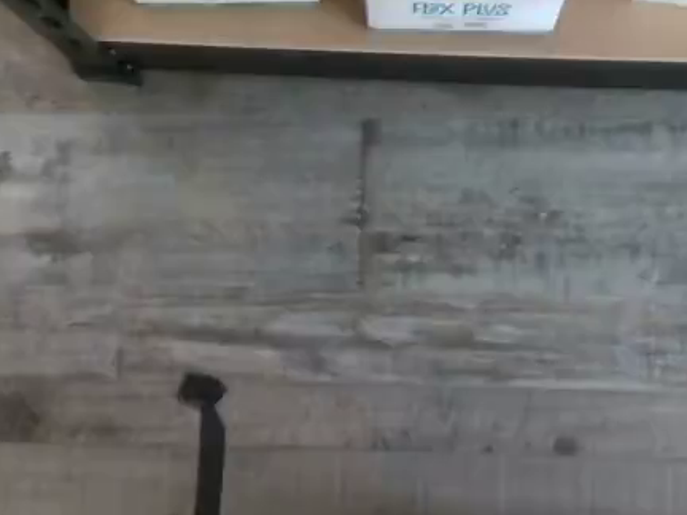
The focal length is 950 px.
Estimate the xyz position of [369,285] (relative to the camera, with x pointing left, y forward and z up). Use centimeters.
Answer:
(-2.0, 71.8, -2.1)

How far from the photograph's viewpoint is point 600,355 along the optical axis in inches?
27.54

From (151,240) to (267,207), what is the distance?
9.1 cm

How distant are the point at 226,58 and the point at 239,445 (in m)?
0.284

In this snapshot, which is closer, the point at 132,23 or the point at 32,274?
the point at 132,23

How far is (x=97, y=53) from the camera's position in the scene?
0.678 meters

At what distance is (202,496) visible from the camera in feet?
2.349

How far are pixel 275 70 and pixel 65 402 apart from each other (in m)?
0.293

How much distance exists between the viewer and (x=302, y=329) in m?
0.719

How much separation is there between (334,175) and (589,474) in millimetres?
291

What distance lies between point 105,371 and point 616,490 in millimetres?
387

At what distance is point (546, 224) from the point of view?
711mm

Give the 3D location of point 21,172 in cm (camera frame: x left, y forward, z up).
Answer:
(24.5, 74.9, 6.5)

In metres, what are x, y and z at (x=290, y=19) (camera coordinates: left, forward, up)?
(0.036, 0.660, 0.163)

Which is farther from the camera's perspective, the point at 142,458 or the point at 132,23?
the point at 142,458

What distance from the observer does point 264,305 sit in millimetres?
724

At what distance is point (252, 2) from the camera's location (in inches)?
25.75

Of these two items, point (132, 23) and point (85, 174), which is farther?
point (85, 174)

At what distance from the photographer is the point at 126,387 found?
28.65 inches

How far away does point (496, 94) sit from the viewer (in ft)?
2.375

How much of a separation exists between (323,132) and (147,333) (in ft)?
0.660
